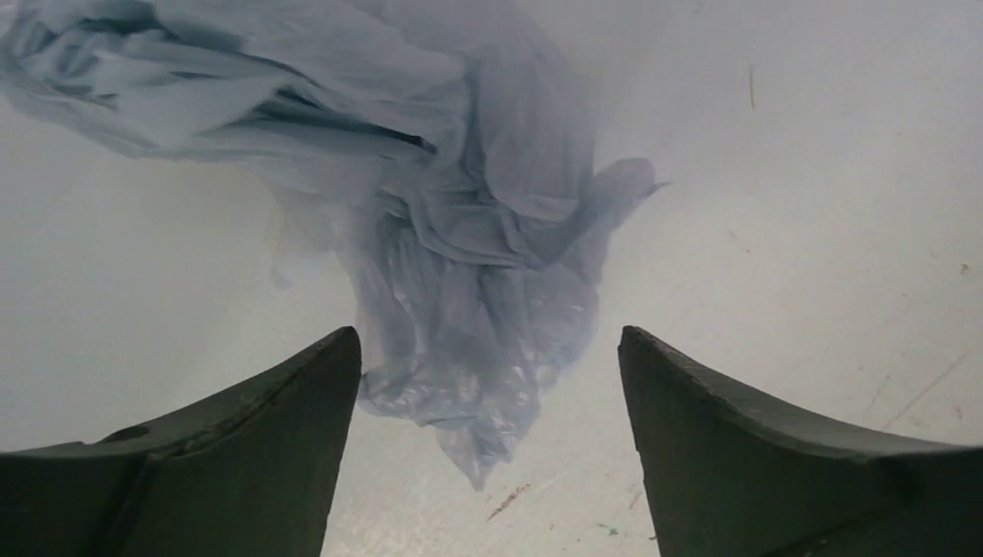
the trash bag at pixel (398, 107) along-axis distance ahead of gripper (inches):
2.8
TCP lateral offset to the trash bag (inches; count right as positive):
-1.2
